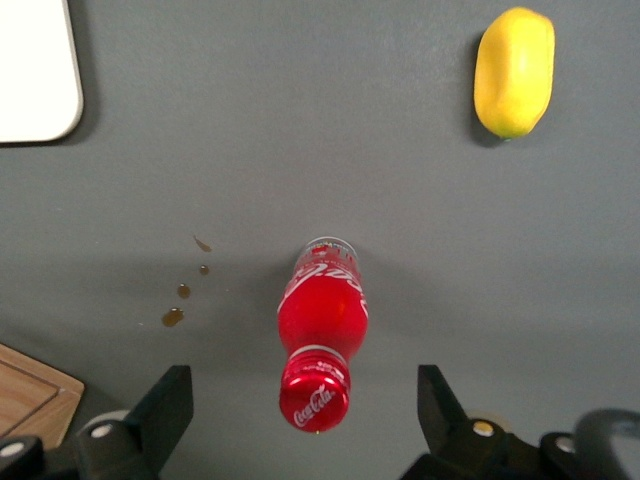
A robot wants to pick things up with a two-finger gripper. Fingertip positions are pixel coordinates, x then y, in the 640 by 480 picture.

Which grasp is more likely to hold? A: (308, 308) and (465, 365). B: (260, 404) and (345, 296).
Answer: B

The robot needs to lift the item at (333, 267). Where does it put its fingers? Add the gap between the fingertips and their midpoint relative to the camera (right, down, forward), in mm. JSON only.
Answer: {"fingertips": [[264, 345], [374, 353]], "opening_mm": 49, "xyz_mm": [-2, 49, 172]}

